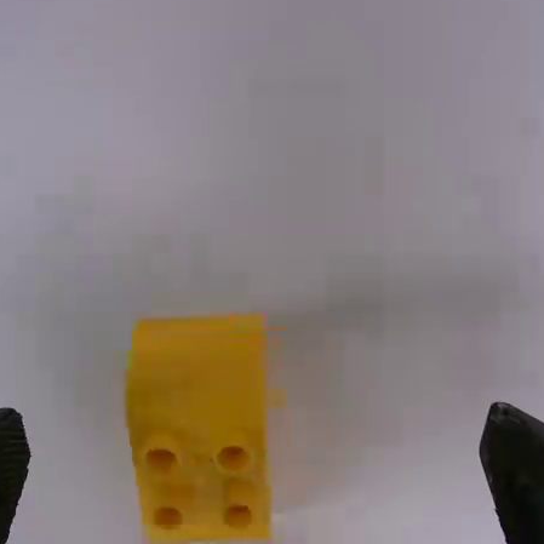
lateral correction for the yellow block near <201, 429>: 11 mm left
